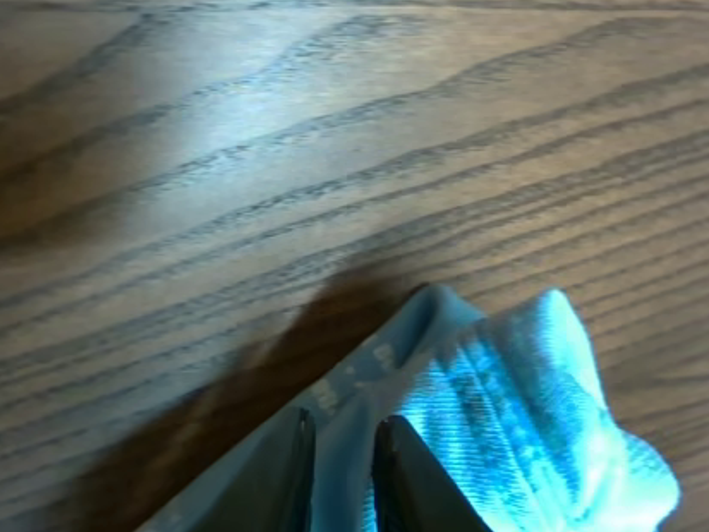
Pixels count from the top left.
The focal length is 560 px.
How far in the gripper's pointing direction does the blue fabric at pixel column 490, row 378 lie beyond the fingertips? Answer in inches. 0.4 in
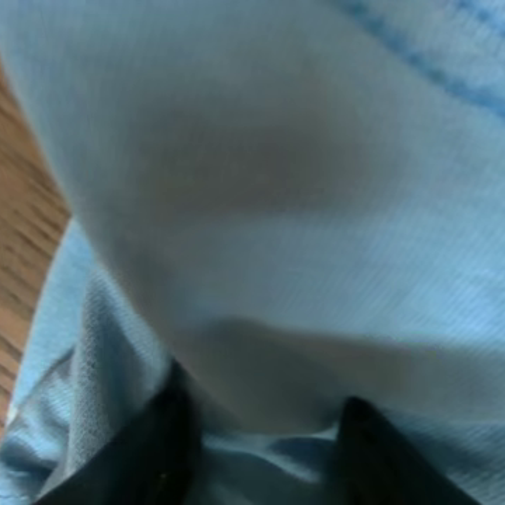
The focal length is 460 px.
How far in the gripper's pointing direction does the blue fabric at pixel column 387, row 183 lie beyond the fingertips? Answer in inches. 0.7 in
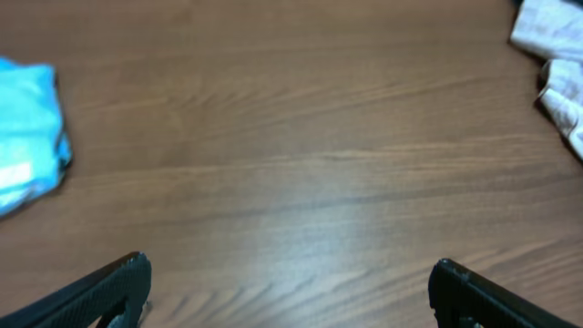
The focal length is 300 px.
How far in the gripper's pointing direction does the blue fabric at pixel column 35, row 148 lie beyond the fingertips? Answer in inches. 9.6 in
